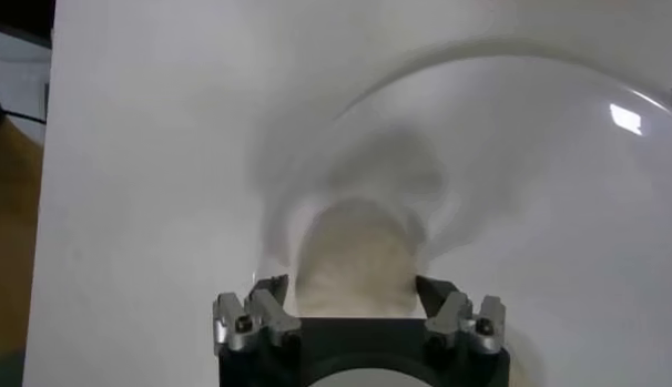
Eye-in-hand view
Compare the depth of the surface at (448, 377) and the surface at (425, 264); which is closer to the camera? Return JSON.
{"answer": "surface at (448, 377)"}
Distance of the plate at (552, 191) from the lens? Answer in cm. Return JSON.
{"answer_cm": 24}
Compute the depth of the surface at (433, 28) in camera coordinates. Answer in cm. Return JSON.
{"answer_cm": 26}
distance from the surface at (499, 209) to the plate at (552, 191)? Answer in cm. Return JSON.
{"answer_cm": 4}
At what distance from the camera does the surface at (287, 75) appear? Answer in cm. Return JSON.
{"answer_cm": 27}
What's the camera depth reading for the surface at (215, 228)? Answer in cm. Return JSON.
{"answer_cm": 27}
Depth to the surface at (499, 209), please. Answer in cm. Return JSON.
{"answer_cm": 25}
